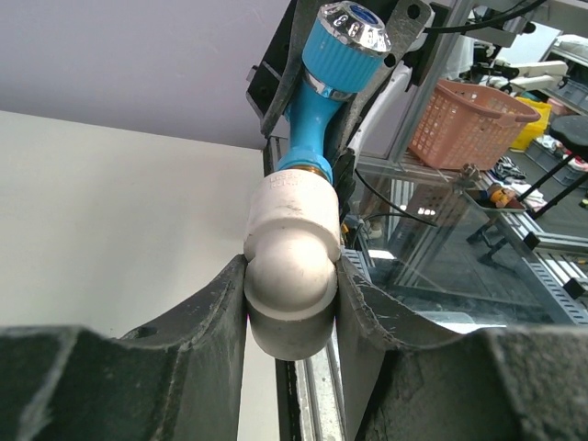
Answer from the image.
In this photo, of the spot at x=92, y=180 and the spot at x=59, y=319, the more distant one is the spot at x=92, y=180.
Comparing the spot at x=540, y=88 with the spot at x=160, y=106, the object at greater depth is the spot at x=540, y=88.
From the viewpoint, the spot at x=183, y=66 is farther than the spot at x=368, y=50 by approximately 21 inches.
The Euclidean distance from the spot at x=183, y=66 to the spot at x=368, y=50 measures 25 inches.
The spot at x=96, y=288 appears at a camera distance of 16 inches.
